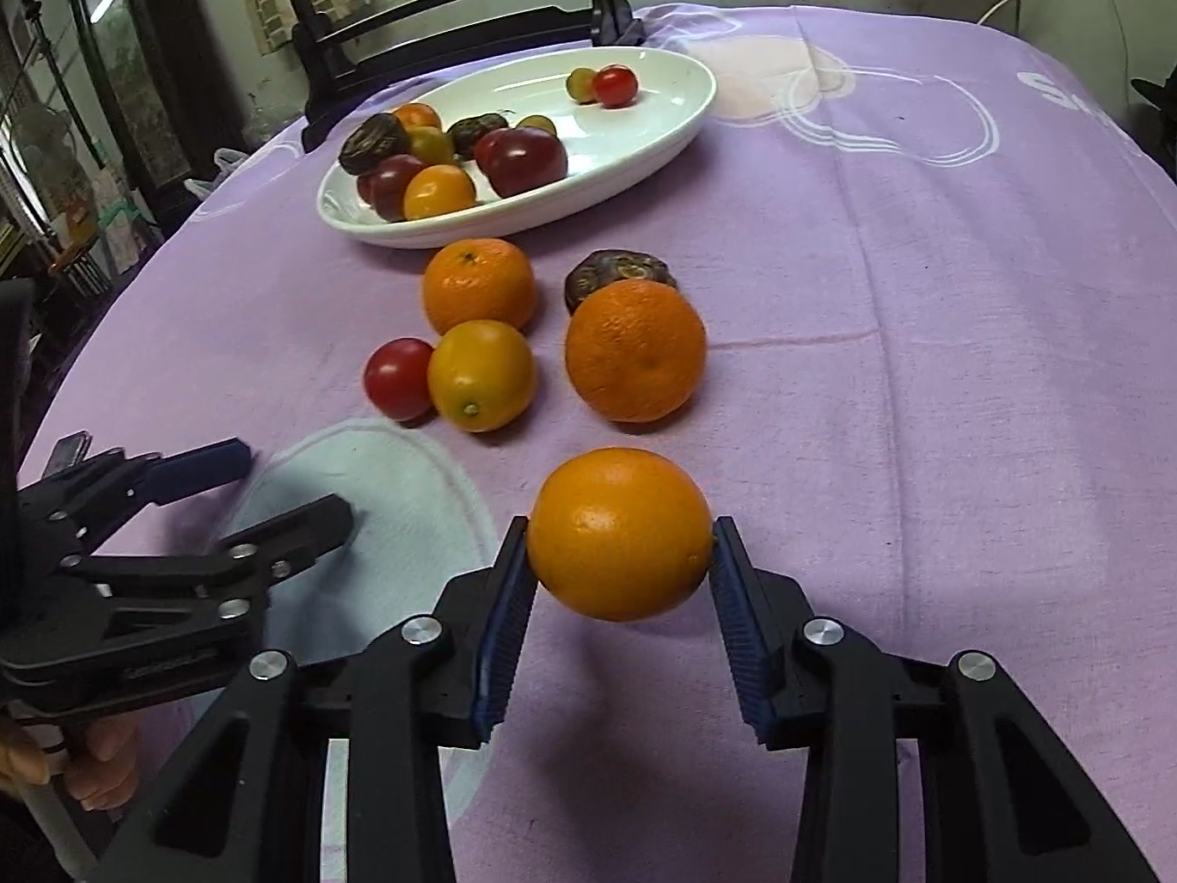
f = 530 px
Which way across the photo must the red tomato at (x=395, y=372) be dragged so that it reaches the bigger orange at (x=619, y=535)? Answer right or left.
right
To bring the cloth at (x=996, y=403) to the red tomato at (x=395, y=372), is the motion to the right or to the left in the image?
left
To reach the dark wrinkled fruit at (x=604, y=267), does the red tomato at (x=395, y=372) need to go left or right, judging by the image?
right
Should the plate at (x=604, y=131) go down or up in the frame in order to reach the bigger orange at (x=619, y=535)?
down
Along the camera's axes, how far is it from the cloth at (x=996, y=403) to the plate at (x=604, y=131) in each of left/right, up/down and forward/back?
left 14 cm; up 17 cm; forward 16 cm
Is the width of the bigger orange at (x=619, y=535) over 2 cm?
yes
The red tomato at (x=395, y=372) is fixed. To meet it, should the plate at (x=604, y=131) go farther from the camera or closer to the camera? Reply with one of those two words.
closer
